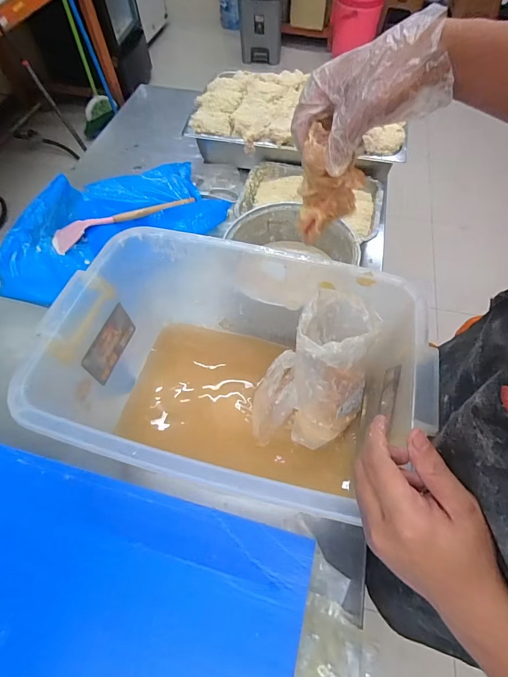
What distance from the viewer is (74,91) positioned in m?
2.083

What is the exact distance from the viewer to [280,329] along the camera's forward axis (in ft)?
1.938

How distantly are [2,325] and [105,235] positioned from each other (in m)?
0.257

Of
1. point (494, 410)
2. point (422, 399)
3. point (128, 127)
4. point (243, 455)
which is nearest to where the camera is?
point (494, 410)

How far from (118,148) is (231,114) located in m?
0.319

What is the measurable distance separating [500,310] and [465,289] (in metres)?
0.877

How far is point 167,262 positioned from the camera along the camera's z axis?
1.683 ft

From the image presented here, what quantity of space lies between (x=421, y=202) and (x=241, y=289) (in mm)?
599

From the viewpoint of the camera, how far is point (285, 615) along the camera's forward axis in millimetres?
387

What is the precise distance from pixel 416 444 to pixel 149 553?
33.9 centimetres

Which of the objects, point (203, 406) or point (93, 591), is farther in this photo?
point (203, 406)

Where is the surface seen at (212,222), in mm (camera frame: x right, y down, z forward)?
(-84, -246, 736)

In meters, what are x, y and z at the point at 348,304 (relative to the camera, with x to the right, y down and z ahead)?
(0.124, -0.045, 0.455)

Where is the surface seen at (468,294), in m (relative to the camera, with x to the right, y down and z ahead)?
(0.636, -0.134, 1.015)

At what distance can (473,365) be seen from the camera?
282 mm

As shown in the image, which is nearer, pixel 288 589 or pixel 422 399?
pixel 422 399

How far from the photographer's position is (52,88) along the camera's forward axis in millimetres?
2025

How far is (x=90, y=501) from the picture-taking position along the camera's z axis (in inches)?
18.28

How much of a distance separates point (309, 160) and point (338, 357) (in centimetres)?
20.9

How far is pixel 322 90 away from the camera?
0.312m

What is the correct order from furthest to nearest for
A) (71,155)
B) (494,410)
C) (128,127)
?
(71,155)
(128,127)
(494,410)

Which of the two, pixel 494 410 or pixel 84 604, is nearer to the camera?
pixel 494 410

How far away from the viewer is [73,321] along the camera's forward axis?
43.1 cm
